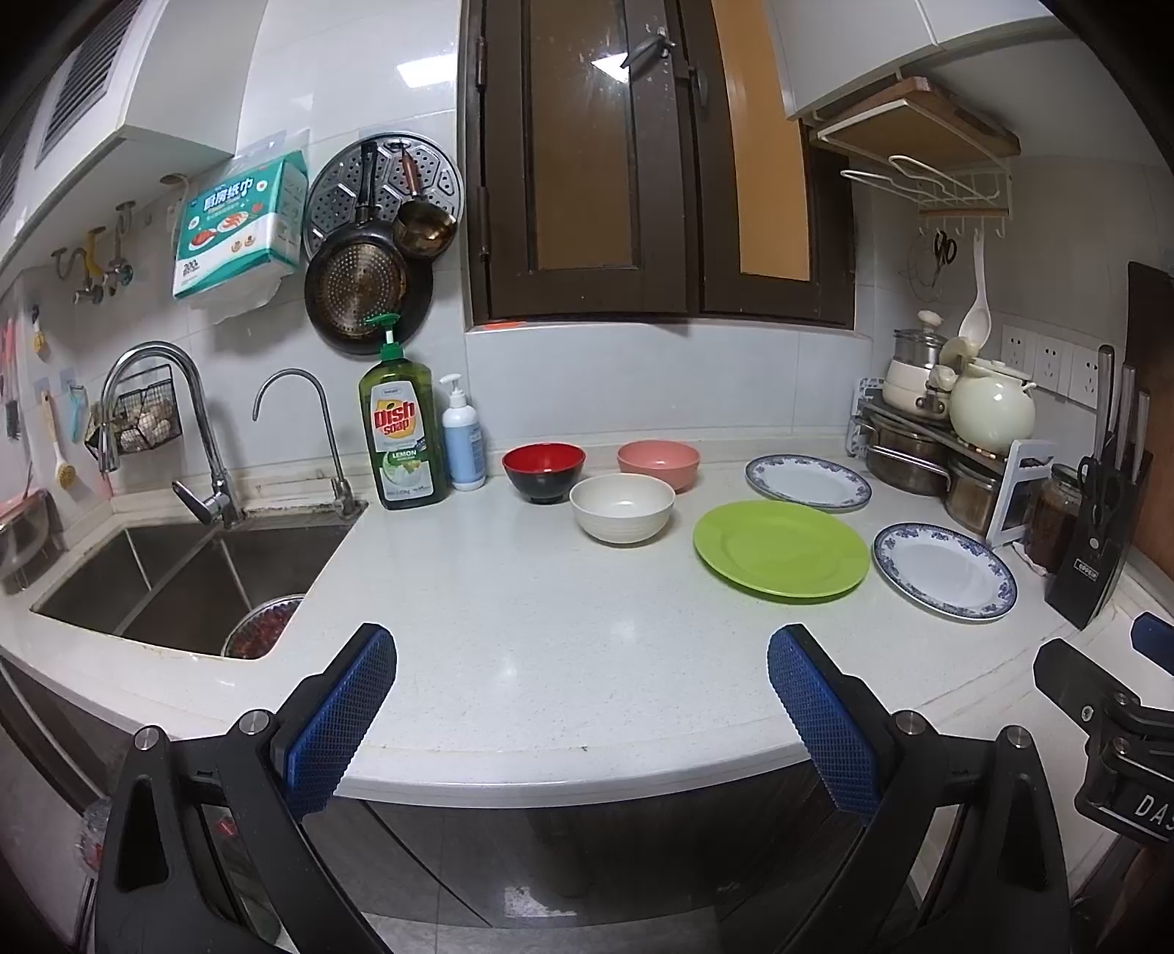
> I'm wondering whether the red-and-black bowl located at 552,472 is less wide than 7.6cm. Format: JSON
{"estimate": false}
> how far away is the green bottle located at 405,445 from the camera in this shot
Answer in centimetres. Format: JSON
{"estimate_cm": 59.5}
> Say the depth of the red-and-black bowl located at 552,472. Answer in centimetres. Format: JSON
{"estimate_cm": 58.1}
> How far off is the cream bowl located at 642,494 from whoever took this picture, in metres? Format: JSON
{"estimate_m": 0.578}
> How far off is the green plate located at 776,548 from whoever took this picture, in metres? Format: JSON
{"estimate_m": 0.492}
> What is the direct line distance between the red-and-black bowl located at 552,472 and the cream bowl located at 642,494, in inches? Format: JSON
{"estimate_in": 4.7}
